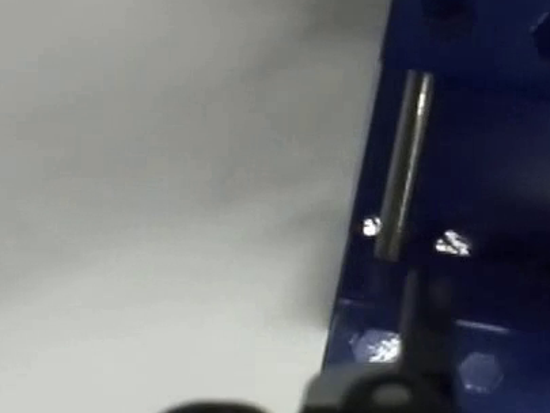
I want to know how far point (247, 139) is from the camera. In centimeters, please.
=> roughly 24.8 cm
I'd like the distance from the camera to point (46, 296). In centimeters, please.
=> roughly 26.1 cm
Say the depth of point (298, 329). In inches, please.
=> roughly 10.0 in
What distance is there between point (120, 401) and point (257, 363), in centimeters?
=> roughly 3.6 cm
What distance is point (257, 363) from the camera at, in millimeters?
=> roughly 257 mm
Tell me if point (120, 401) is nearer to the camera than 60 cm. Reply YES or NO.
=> YES
